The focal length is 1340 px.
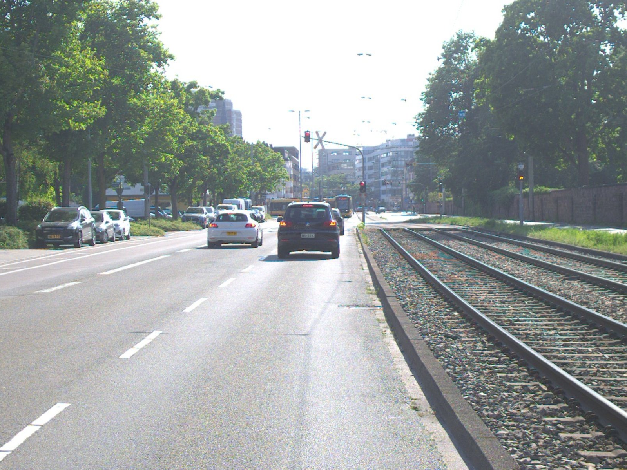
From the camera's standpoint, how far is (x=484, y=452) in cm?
823

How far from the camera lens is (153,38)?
67462 mm

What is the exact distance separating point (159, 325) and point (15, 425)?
305 inches

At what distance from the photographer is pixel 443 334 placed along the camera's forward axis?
15.6 m

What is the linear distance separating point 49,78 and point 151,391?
45.2 metres

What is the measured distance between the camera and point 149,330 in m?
16.5

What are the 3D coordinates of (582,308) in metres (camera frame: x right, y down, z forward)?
(3.85, 1.04, 19.27)

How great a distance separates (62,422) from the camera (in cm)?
961

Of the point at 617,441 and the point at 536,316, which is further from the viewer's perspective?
the point at 536,316

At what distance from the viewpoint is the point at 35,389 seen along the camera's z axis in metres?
11.2

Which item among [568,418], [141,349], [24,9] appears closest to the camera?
[568,418]

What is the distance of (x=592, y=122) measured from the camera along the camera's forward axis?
73.3m

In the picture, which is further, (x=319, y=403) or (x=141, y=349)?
(x=141, y=349)

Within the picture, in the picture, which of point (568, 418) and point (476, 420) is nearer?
point (476, 420)

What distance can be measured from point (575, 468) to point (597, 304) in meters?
13.3

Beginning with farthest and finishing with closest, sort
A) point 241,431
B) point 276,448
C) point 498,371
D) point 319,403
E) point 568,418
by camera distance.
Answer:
point 498,371 > point 319,403 > point 568,418 > point 241,431 > point 276,448

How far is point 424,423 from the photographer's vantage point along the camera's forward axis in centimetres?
974

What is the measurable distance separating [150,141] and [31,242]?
24.4m

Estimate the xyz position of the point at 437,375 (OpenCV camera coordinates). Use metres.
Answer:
(1.08, 1.21, 11.72)

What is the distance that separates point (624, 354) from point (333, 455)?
6605 millimetres

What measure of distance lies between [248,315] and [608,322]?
496 centimetres

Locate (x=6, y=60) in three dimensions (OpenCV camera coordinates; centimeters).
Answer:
(-1319, -744, 5747)

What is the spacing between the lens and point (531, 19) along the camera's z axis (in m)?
76.7
